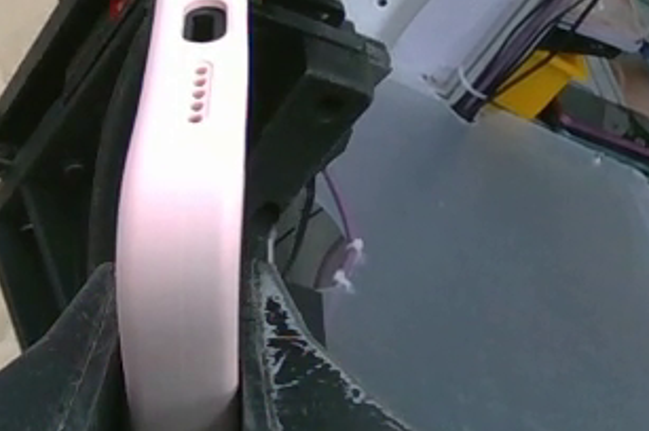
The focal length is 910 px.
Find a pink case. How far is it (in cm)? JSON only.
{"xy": [187, 144], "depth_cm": 9.7}
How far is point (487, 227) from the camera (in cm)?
75.7
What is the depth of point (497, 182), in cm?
82.0
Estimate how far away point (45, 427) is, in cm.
8.0
